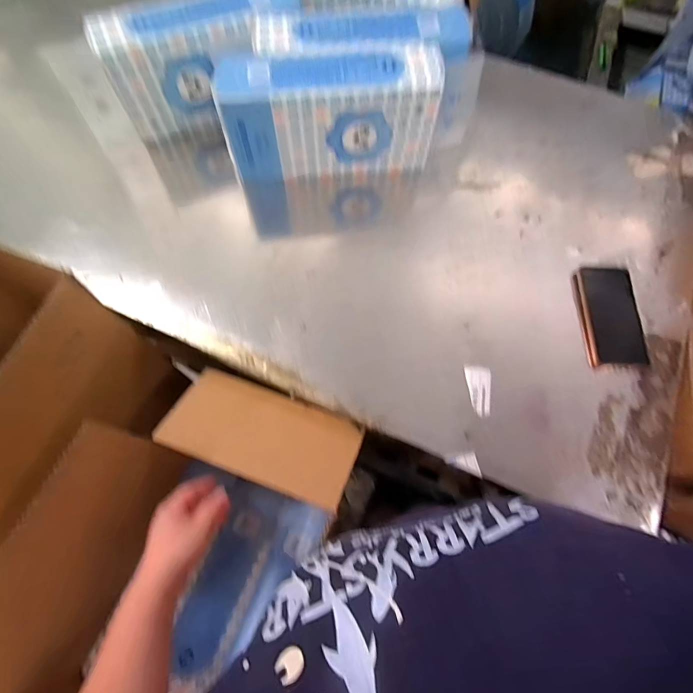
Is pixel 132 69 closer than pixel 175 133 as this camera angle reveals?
Yes

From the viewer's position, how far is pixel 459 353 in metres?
0.59

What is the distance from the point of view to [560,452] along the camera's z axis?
1.752 feet

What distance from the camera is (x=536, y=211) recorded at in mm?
692

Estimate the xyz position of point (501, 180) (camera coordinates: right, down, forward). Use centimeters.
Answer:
(27.9, -30.0, 72.3)

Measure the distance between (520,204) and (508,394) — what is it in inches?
13.85

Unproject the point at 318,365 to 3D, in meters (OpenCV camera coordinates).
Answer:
(-0.039, 0.027, 0.569)

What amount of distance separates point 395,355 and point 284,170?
0.37 m

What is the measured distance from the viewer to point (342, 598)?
23.1cm

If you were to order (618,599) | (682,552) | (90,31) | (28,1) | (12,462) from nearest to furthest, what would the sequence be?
(618,599), (682,552), (12,462), (90,31), (28,1)

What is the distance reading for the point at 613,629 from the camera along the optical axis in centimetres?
19.2

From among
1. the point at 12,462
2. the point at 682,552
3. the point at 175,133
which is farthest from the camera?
the point at 175,133

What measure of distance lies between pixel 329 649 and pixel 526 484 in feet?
1.26

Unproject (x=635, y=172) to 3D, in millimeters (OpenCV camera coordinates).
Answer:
(532, -321, 736)

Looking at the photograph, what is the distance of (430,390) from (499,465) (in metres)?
0.13

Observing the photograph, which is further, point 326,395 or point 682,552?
point 326,395

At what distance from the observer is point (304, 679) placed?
0.20 metres

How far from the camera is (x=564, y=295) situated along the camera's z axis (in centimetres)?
63.2

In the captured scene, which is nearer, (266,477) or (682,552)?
(682,552)

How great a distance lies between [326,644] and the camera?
0.21m

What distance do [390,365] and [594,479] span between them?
0.990 ft

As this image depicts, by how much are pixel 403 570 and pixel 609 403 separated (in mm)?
467

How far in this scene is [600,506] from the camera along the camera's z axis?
506 millimetres
